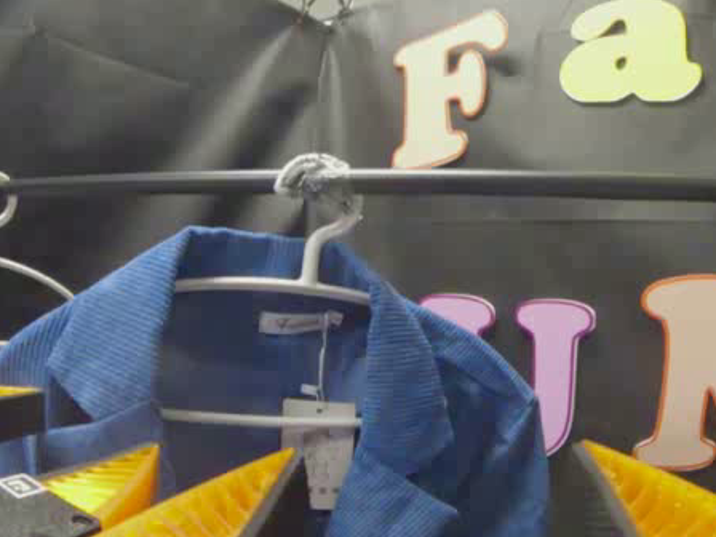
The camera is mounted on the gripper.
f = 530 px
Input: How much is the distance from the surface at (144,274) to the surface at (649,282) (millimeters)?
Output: 601
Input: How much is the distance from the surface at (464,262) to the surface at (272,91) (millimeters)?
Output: 628
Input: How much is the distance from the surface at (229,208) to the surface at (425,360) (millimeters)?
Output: 700
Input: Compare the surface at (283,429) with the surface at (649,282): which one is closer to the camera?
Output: surface at (283,429)
